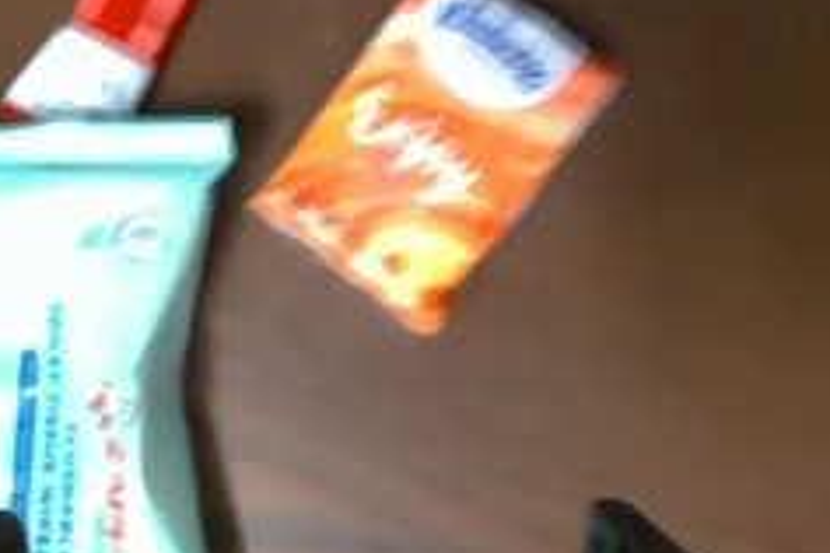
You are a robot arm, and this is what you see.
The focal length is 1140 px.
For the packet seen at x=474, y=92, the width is 49 millimeters.
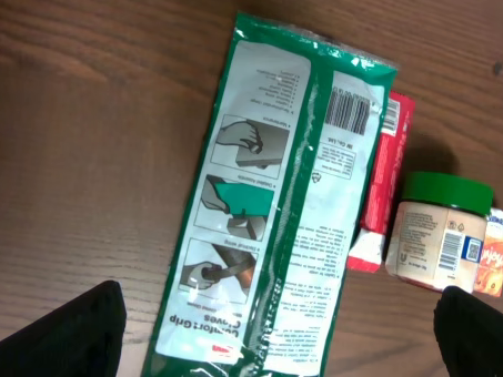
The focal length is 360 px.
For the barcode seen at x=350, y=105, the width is 34 millimeters.
